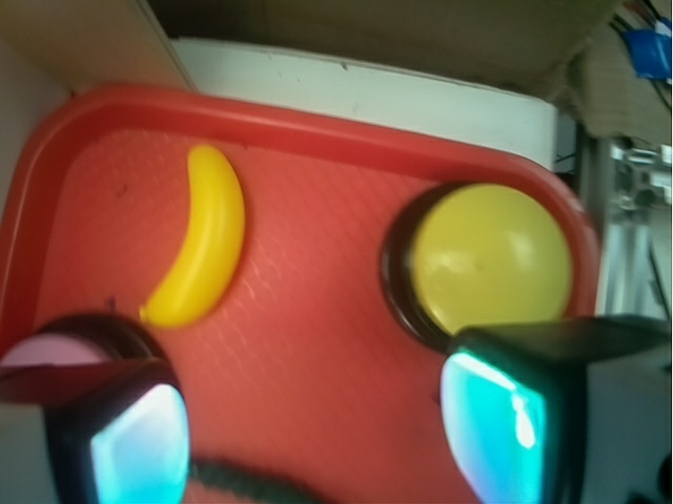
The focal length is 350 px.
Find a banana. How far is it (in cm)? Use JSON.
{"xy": [201, 247], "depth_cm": 15.3}
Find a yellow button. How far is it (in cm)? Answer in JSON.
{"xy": [488, 258], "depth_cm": 13.7}
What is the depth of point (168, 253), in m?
0.17
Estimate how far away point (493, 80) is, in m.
0.19
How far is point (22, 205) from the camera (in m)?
0.16
